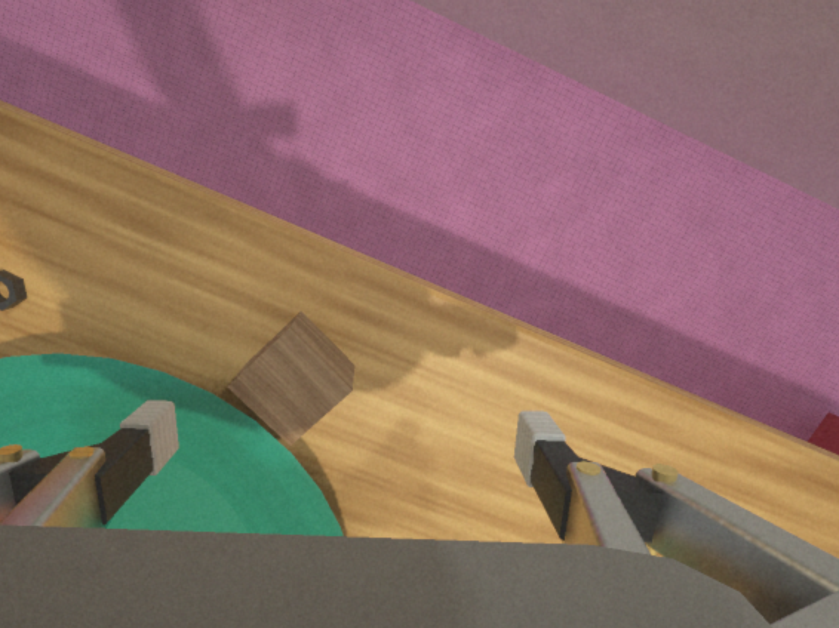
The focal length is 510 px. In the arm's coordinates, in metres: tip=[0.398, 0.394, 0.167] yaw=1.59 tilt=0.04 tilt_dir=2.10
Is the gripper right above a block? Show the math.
Block: pixel (295, 379)
Spot straight below the gripper: (353, 355)
Offset right in the image ≈ -0.019 m
Offset up in the image ≈ -0.001 m
Image right, in the arm's axes = (cos(yaw), sin(yaw)) = (cos(1.59), sin(1.59)) = (-0.019, 1.000)
Image up, in the arm's axes = (-sin(yaw), cos(yaw)) = (-1.000, -0.019)
Move = offset right · image right + offset up · image up = -0.019 · (-0.019, 1.000) + (-0.001) · (-1.000, -0.019) = (0.001, -0.019) m
Goal = tip + move = (0.398, 0.394) + (0.001, -0.019) = (0.399, 0.375) m
Distance to move = √(0.001² + (-0.019)²) = 0.019 m
Lined up (within 0.02 m)? 0.019 < 0.02, so yes
